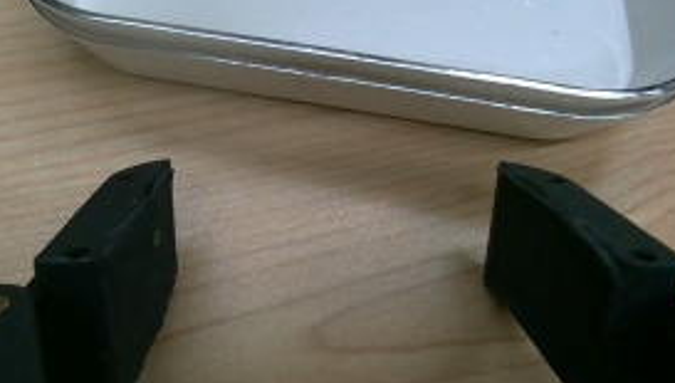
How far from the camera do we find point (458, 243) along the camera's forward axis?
0.122m

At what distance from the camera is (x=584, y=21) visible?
148mm

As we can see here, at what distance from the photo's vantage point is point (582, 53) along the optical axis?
0.466ft

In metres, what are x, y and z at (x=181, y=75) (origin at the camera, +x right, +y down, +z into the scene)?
(-0.036, -0.027, 0.121)

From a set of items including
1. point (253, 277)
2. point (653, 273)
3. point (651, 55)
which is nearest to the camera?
point (653, 273)

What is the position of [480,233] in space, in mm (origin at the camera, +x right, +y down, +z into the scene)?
(31, 9, 123)

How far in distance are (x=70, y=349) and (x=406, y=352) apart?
6.6cm

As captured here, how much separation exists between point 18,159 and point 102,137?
0.020 meters

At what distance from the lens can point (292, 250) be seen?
11.7 cm

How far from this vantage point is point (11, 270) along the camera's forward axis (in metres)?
0.107

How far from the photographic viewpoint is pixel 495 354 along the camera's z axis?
0.111 meters

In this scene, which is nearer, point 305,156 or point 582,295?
point 582,295

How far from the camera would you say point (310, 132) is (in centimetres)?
13.0

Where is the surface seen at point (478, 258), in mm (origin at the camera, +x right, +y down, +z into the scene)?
(30, 14, 121)

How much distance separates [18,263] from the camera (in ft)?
0.354

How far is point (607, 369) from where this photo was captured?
0.072m

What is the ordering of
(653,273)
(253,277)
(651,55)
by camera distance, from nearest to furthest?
(653,273), (253,277), (651,55)

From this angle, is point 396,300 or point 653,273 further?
point 396,300

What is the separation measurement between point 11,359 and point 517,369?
0.300 feet

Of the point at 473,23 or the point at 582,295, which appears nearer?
the point at 582,295

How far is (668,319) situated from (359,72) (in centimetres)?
6.4
